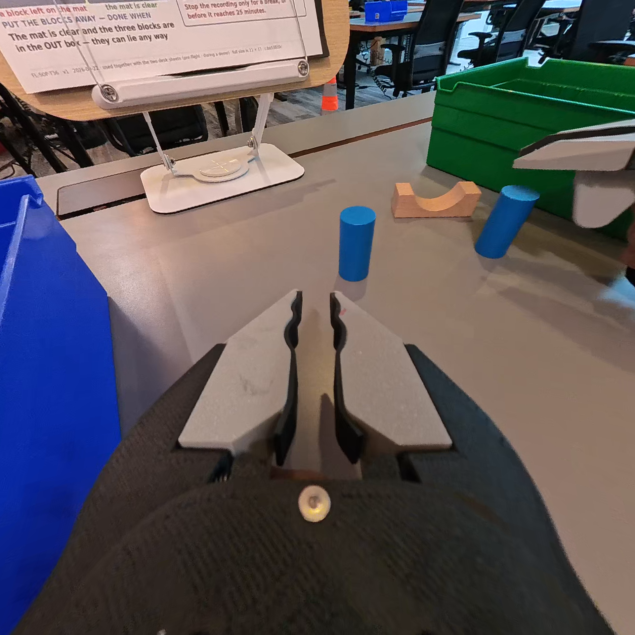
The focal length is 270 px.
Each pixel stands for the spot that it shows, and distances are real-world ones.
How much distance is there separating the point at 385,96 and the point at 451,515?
4.634 meters

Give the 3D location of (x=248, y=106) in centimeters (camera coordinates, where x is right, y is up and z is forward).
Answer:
(-48.2, 146.8, 185.5)

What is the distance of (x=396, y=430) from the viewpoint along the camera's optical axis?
2.63 inches

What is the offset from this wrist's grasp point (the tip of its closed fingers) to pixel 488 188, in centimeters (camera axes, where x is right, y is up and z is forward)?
(23.1, 15.9, 20.6)

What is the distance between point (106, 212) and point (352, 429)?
44.0 cm

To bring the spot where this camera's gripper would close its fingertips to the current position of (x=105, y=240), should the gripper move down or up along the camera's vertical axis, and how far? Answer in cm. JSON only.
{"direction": "up", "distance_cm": 7.7}

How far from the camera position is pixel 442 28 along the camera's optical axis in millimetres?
2231

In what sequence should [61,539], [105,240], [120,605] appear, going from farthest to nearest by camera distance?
[105,240] → [61,539] → [120,605]

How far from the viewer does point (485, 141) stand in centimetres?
33.0

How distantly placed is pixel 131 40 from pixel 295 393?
13.50 inches

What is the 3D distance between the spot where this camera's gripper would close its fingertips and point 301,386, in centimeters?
7.4

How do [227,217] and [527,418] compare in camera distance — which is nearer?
[527,418]

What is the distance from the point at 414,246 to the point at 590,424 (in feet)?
0.649

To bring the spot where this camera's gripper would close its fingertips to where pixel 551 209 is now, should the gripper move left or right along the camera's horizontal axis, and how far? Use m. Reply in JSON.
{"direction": "right", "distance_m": 0.275}

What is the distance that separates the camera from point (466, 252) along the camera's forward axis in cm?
27.7

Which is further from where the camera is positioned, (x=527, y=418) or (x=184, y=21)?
(x=184, y=21)

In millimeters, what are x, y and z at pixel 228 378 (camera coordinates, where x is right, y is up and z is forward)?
(-27, -19, 81)

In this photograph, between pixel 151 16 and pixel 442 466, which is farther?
pixel 151 16

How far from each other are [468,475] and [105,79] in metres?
0.372

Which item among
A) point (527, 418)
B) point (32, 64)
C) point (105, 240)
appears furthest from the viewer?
point (105, 240)

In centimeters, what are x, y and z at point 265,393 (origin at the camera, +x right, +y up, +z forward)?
(-1.5, -2.2, 7.7)

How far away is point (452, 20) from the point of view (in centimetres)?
221.8

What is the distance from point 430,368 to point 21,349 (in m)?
0.156

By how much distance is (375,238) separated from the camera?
298 mm

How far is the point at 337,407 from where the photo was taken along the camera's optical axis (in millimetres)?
74

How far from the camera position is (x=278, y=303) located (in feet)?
0.391

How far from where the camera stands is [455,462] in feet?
0.198
